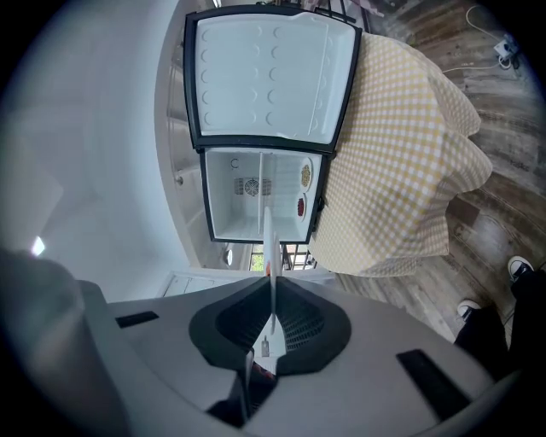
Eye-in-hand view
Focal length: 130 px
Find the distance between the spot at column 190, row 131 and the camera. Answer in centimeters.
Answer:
29.8 centimeters
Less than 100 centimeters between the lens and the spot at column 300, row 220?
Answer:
yes
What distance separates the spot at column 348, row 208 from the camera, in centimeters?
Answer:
35.2 centimeters
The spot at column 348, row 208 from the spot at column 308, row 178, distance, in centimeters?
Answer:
21.3 centimeters
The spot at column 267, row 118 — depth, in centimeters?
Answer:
29.6 centimeters
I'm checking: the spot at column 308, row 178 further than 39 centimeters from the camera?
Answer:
yes
